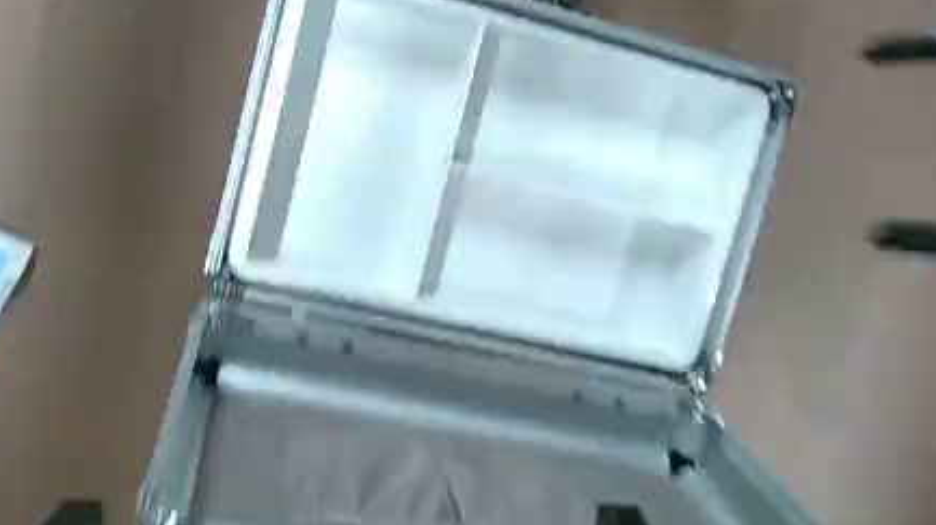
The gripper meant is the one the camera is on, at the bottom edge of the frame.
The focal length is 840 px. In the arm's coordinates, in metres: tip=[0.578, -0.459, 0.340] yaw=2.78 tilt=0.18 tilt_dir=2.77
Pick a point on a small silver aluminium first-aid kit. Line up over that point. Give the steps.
Small silver aluminium first-aid kit: pixel (489, 221)
Going straight down, the gripper lands at: (296, 293)
Offset right in the picture ~ 0.096 m
Offset up in the picture ~ 0.029 m
Picture right, in the arm's axes = (cos(yaw), sin(yaw)) = (cos(2.78), sin(2.78)) = (-0.935, 0.354)
Picture up, in the arm's axes = (-sin(yaw), cos(yaw)) = (-0.354, -0.935)
Move = offset right * picture right + offset up * picture up = 0.096 * (-0.935, 0.354) + 0.029 * (-0.354, -0.935) = (-0.100, 0.007) m
Goal = tip + move = (0.578, -0.459) + (-0.100, 0.007) = (0.478, -0.452) m
Length of the move = sqrt((-0.100)**2 + 0.007**2) = 0.100 m
Lined up to begin with (within 0.02 m)? 0.100 >= 0.02, so no
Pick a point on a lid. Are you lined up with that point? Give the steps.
Lid: pixel (470, 156)
Going straight down, the gripper lands at: (296, 293)
Offset right in the picture ~ 0.086 m
Offset up in the picture ~ 0.061 m
Picture right, in the arm's axes = (cos(yaw), sin(yaw)) = (cos(2.78), sin(2.78)) = (-0.935, 0.354)
Picture up, in the arm's axes = (-sin(yaw), cos(yaw)) = (-0.354, -0.935)
Move = offset right * picture right + offset up * picture up = 0.086 * (-0.935, 0.354) + 0.061 * (-0.354, -0.935) = (-0.102, -0.027) m
Goal = tip + move = (0.578, -0.459) + (-0.102, -0.027) = (0.476, -0.486) m
Length of the move = sqrt((-0.102)**2 + (-0.027)**2) = 0.106 m
Lined up (within 0.02 m)? 0.106 >= 0.02, so no
